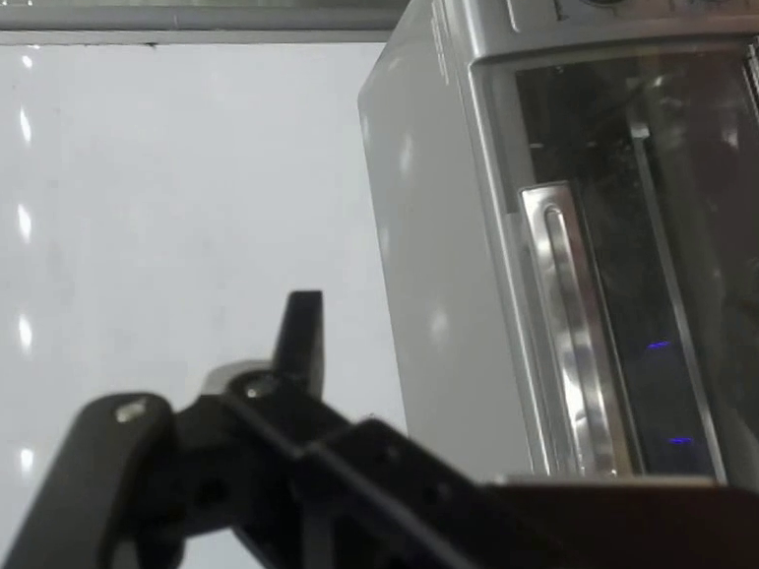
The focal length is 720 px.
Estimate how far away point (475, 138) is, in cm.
36.1
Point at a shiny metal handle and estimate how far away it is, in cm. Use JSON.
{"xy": [562, 273], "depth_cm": 34.4}
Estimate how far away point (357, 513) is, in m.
0.087
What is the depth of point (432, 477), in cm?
8.8
